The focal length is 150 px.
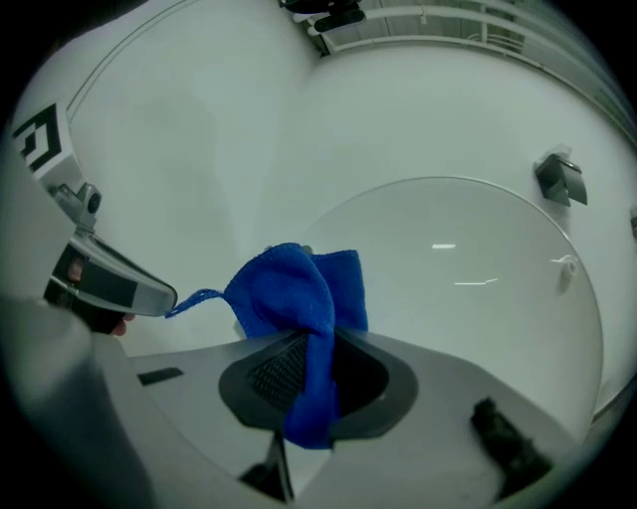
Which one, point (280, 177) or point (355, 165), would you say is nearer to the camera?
point (355, 165)

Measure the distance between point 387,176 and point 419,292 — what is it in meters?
0.320

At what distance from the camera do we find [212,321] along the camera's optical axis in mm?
430

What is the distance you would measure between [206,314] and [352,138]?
0.786 meters

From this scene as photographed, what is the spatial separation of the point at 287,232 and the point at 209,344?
488 millimetres

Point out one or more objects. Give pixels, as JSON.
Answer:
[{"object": "lid", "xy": [468, 289]}, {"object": "cloth", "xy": [294, 293]}]

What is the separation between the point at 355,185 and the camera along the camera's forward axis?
1.357ft

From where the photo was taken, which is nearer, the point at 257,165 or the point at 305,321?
the point at 305,321

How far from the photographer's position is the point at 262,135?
55.3cm

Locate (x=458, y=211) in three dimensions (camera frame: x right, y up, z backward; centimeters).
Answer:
(34.3, 10.6, -28.9)

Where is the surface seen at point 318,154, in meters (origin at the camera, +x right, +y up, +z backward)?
(-0.010, 0.364, -0.491)

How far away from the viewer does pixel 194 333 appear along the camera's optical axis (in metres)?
0.370

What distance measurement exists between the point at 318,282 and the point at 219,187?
0.553m

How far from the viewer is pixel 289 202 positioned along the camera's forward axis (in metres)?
0.501

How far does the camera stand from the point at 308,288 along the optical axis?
10.6 cm

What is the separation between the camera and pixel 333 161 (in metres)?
0.458

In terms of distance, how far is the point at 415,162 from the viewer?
1.150 ft

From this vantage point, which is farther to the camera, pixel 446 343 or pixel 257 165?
pixel 257 165
